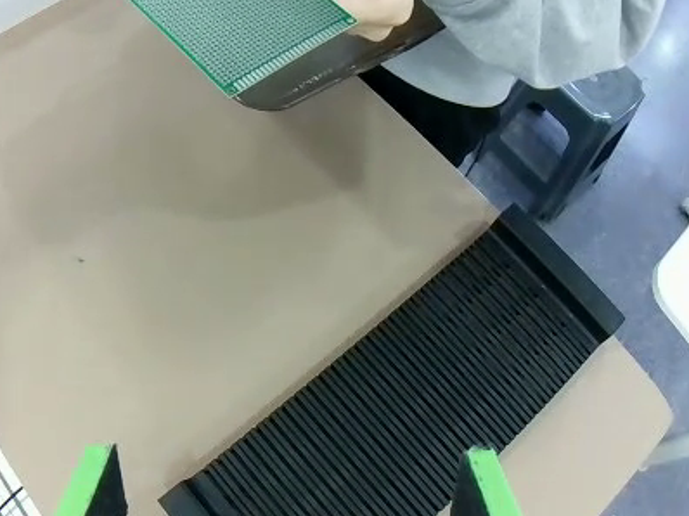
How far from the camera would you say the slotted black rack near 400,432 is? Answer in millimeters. 587 millimeters
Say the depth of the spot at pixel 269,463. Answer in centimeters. 55.8 centimeters
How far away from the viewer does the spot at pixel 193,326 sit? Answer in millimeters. 623 millimeters
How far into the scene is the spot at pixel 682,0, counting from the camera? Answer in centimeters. 233.4 centimeters
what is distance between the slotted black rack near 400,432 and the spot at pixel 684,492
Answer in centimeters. 135.0 centimeters
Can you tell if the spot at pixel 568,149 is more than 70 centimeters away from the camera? yes
